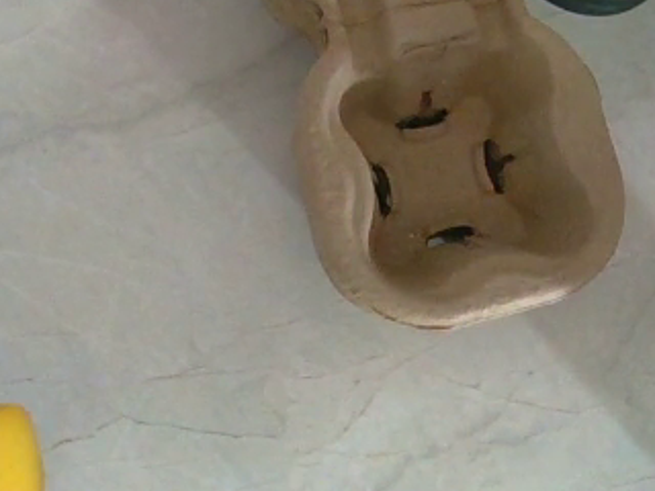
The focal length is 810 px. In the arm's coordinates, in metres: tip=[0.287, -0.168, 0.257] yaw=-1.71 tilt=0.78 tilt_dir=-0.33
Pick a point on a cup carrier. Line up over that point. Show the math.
Cup carrier: at (426, 41)
Spot straight below the gripper: (264, 416)
Gap right in the picture ≈ 0.047 m
Gap up in the picture ≈ 0.126 m
Picture right, in the arm's axes = (cos(yaw), sin(yaw)) = (cos(-1.71), sin(-1.71)) = (-0.139, -0.990)
Picture up, in the arm's axes = (-sin(yaw), cos(yaw)) = (0.990, -0.139)
Move = gap right · picture right + gap up · picture up = 0.047 · (-0.139, -0.990) + 0.126 · (0.990, -0.139) = (0.118, -0.064) m
New position = tip + move = (0.287, -0.168) + (0.118, -0.064) = (0.405, -0.232) m
Distance to move = √(0.118² + (-0.064)²) = 0.134 m
Lined up before moving (within 0.02 m)? 0.134 ≥ 0.02, so no
